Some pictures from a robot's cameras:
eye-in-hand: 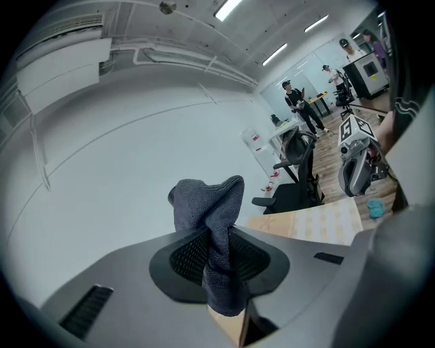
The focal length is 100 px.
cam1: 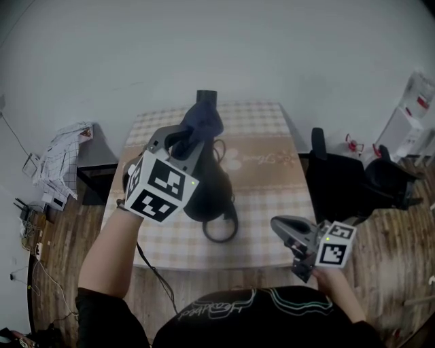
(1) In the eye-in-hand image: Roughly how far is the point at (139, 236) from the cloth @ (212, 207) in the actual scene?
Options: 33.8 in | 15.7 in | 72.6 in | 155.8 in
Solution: 33.8 in
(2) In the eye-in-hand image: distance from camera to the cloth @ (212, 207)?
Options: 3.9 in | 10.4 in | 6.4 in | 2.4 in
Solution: 3.9 in
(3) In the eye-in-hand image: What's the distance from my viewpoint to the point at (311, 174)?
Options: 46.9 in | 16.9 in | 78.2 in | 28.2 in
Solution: 28.2 in
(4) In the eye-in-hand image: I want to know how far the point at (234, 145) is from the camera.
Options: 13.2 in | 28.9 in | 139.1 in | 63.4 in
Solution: 63.4 in
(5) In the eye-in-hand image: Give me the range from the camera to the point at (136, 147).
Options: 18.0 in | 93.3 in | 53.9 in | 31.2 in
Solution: 31.2 in
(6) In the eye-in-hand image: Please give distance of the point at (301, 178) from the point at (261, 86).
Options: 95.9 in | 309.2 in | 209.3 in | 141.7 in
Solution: 209.3 in
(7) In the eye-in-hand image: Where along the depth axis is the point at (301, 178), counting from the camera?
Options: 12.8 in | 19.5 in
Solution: 19.5 in
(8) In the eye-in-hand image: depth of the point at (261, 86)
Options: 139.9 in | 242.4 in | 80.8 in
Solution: 139.9 in
